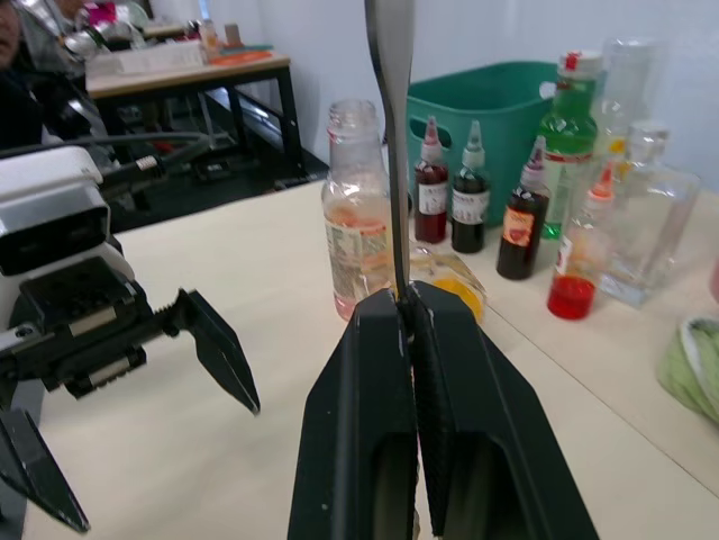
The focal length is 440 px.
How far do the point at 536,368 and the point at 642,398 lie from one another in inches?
3.04

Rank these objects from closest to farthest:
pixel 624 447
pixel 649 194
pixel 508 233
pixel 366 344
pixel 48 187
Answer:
pixel 366 344
pixel 48 187
pixel 624 447
pixel 649 194
pixel 508 233

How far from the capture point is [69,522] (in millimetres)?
152

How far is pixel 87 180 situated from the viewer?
18.5 cm

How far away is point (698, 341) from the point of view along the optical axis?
325mm

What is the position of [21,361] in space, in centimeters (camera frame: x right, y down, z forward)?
(-14.1, 4.0, 18.2)

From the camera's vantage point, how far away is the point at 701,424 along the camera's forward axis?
12.08 inches

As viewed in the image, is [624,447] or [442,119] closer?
[624,447]

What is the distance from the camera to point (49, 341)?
18.6cm

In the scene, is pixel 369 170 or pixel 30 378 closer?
pixel 30 378

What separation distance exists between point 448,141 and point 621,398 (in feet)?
0.982

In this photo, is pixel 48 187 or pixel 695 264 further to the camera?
pixel 695 264

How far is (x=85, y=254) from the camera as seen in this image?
194mm

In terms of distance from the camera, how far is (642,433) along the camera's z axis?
307mm

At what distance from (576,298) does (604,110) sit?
8.40 inches

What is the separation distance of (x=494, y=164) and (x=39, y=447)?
18.02 inches

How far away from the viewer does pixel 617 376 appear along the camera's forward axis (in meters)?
0.352

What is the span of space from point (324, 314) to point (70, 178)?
28.2cm

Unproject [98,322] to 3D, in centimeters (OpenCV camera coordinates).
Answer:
(-11.8, 2.6, 19.7)

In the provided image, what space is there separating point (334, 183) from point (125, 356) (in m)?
0.209

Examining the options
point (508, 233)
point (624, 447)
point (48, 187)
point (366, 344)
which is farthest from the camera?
point (508, 233)

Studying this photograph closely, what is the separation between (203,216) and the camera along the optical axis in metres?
0.625

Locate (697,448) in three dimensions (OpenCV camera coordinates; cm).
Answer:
(22.8, 12.3, 29.4)
